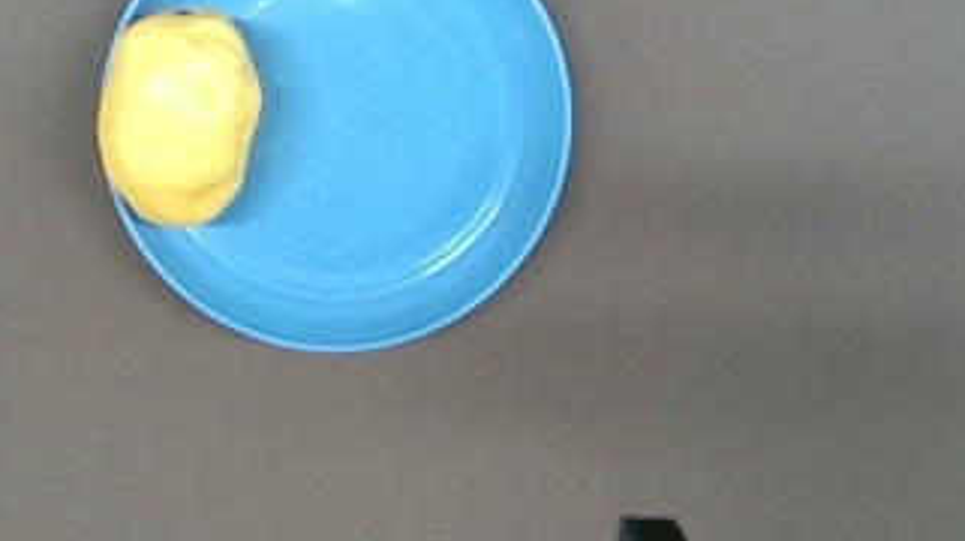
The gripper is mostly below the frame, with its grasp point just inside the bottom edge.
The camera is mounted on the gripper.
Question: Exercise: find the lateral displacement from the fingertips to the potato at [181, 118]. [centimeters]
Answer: The arm's lateral step to align the jaws with the potato at [181, 118] is 5.6 centimeters left.

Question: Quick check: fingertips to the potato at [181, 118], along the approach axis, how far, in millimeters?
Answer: In the pointing direction, the distance still to close between the jaws and the potato at [181, 118] is 294 millimeters.

